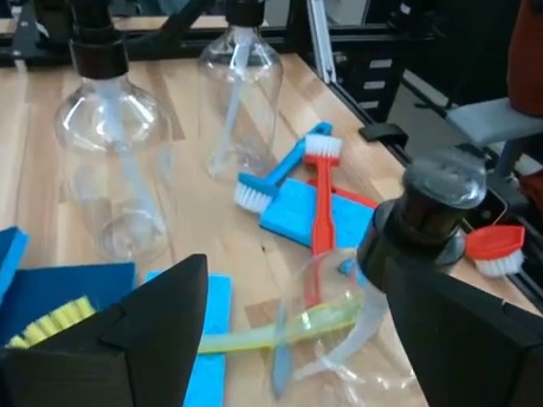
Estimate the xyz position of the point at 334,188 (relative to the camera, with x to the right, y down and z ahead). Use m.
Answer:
(0.063, -0.015, 0.385)

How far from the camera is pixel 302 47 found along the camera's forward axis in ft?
2.072

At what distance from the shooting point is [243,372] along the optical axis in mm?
246

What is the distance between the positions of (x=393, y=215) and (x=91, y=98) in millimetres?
187

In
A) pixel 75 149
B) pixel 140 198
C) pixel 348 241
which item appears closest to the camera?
pixel 75 149

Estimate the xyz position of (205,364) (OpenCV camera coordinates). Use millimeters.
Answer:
(-42, 101, 238)

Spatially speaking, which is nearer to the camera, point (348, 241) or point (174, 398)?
point (174, 398)

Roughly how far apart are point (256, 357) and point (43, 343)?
0.213m

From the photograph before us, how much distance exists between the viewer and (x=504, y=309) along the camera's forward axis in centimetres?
7.2

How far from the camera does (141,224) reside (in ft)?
0.922

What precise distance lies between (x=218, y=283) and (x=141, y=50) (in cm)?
42.6

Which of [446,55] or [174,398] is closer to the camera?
[174,398]

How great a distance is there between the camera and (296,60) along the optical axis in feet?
2.052

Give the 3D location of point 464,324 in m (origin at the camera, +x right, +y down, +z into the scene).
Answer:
(0.036, 0.023, 0.072)

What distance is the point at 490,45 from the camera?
1.985 metres

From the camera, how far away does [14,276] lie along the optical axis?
266 mm

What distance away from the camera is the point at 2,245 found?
25.8 centimetres

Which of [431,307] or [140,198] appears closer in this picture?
[431,307]

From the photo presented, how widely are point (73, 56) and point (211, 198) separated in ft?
0.605

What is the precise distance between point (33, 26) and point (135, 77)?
0.176 meters

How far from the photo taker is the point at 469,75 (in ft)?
7.018

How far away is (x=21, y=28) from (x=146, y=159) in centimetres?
45.6

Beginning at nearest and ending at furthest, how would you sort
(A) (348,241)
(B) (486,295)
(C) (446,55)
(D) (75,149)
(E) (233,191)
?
(B) (486,295) < (D) (75,149) < (A) (348,241) < (E) (233,191) < (C) (446,55)
